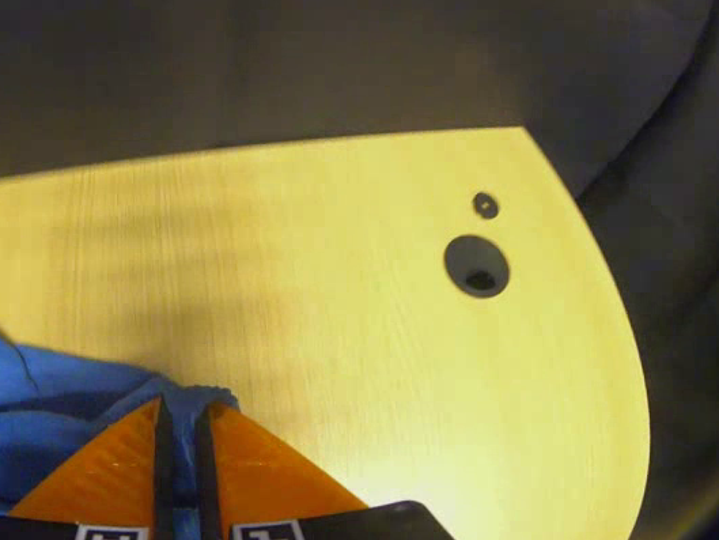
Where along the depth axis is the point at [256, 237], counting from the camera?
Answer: 0.292 m
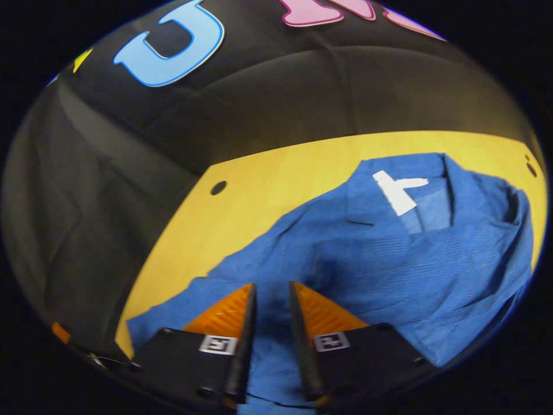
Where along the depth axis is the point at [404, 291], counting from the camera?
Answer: 0.139 m
